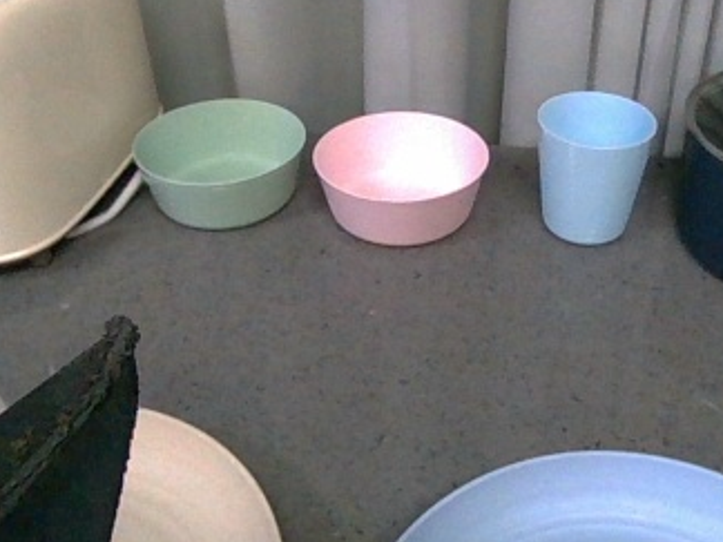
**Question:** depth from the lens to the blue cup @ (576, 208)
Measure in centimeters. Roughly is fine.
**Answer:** The camera is 56 cm from the blue cup @ (576, 208).

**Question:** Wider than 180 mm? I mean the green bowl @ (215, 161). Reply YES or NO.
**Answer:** NO

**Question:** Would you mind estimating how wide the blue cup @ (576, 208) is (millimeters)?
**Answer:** About 63 mm, judging by the image.

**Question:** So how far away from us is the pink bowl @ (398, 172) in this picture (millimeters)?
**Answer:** 633 mm, roughly.

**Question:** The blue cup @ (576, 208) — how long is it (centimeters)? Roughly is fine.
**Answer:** close to 10 cm

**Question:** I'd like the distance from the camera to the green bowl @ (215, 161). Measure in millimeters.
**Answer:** About 649 mm from the camera.

